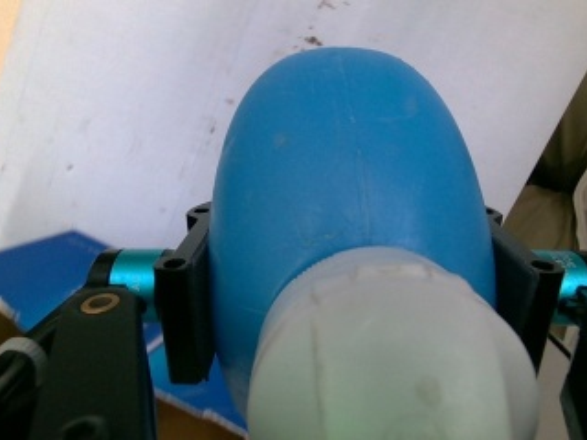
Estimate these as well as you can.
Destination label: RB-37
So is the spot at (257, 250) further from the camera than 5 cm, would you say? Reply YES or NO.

YES

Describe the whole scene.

A gripper with black jaws and teal metallic parts holds a blue plastic bottle with a whitish cap, seen close up. Behind it is a pale surface with some dark specks and scuffs. A blue printed item is partly visible at the lower left, and something brownish shows at the right edge.

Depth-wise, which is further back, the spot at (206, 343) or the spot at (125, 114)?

spot at (125, 114)

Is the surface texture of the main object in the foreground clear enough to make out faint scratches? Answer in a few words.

Yes, faint scratches are visible.

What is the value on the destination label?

RB-37

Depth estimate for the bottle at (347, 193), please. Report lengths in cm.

8.0

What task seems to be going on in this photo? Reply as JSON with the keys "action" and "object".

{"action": "gripping", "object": "blue bottle with a whitish cap"}

